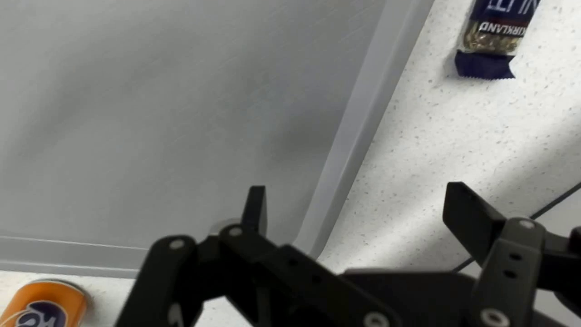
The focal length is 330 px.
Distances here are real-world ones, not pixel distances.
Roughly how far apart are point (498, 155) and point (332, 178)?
0.142m

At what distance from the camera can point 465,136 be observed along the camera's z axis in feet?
0.844

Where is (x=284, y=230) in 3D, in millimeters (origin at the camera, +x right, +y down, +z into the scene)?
(-8, 60, 284)

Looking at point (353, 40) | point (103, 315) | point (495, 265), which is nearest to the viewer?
point (495, 265)

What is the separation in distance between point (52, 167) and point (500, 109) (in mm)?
321

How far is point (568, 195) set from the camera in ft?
1.003

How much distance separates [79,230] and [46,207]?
0.029 meters

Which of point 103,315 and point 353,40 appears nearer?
point 353,40

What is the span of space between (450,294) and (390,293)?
1.5 centimetres

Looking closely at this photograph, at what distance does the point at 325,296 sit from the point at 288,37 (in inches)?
6.27

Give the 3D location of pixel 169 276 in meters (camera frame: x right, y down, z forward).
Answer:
(-0.034, 0.032, 0.091)

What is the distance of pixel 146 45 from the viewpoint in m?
0.189

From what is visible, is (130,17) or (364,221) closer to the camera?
(130,17)

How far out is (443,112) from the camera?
9.56 inches

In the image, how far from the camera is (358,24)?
19.8 cm

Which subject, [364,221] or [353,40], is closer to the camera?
[353,40]

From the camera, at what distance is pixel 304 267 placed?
8.8 centimetres

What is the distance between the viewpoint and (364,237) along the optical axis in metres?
0.307

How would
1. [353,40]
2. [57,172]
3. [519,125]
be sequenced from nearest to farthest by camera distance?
[353,40], [57,172], [519,125]

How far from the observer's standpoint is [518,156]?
27.5 cm

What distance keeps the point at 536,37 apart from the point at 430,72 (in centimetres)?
7.2

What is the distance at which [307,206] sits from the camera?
0.894ft

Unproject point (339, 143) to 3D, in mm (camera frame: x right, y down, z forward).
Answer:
(33, -12, 239)
